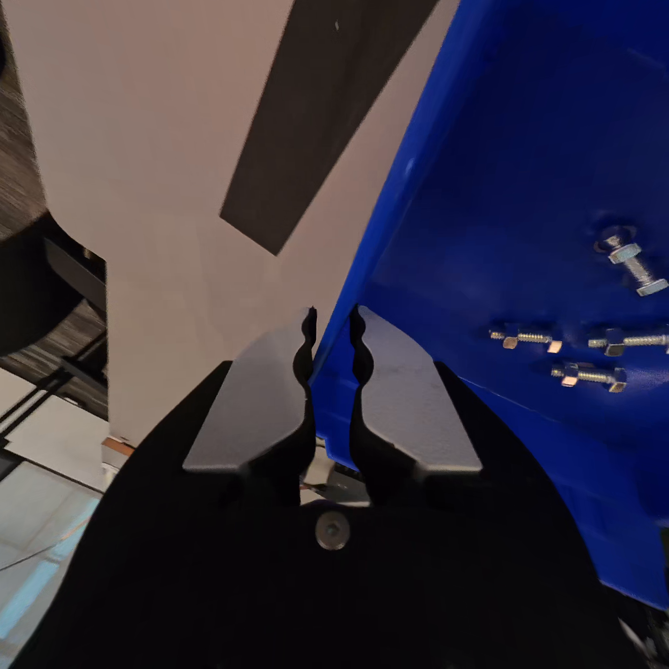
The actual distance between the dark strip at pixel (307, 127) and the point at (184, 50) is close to 7 cm.
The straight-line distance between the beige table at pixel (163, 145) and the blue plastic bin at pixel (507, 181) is 20 cm.
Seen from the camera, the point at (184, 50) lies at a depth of 14 cm.
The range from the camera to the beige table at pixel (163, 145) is 17 cm.
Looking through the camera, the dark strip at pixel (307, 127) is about 14 cm away.
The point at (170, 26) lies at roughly 13 cm from the camera.
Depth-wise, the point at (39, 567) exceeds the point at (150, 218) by 283 cm.
